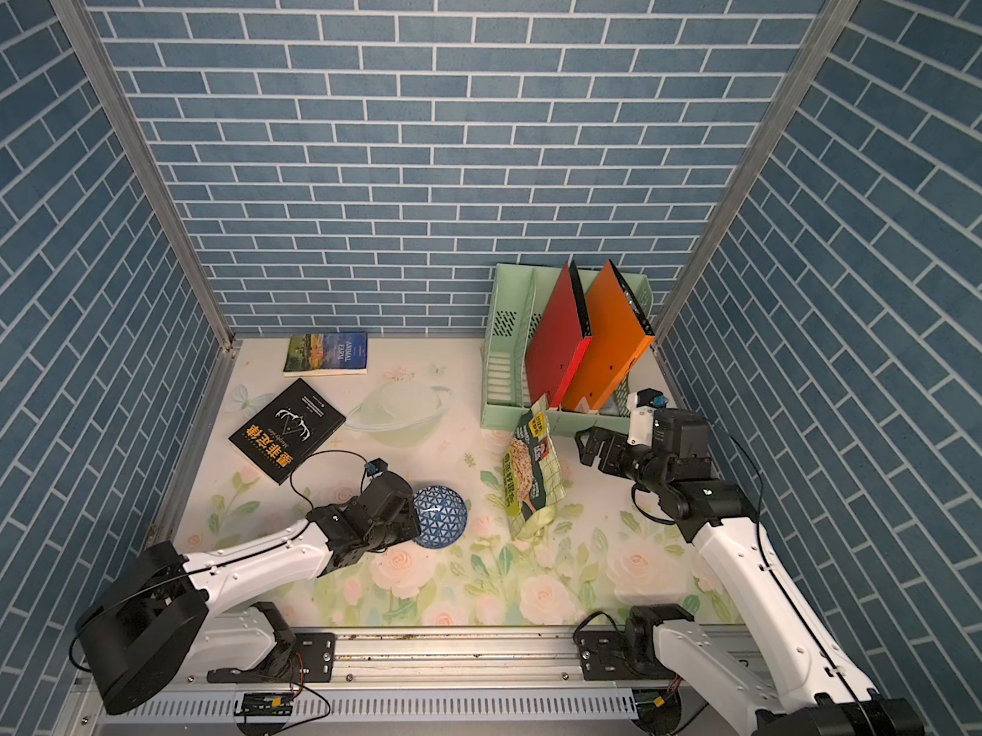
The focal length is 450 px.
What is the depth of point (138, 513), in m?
0.89
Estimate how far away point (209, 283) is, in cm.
112.7
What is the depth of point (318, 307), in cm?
119.4
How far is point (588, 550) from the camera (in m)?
0.87
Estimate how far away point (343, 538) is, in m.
0.61
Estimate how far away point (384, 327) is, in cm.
125.5
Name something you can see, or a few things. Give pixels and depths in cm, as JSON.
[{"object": "green oats bag", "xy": [533, 490], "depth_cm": 81.0}, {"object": "red folder", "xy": [561, 352], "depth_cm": 83.9}, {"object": "blue landscape book", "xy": [309, 354], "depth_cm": 117.9}]
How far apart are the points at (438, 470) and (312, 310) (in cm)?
55.2
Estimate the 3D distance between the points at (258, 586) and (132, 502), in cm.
52.7
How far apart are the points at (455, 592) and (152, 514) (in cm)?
64.5
